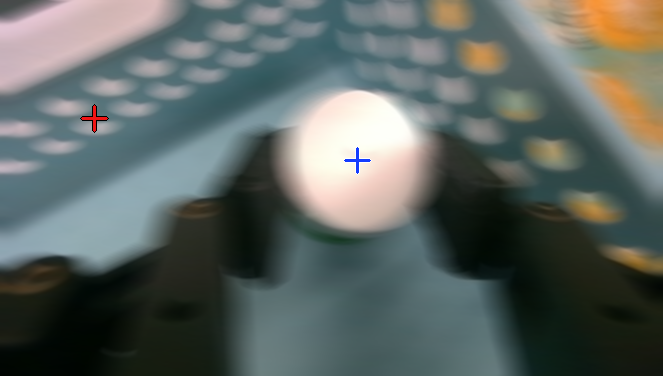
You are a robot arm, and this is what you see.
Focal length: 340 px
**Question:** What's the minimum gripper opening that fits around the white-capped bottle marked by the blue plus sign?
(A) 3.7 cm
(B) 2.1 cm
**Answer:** A

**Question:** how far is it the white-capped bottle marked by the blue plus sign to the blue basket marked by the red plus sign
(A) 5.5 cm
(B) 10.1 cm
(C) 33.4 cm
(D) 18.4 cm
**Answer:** B

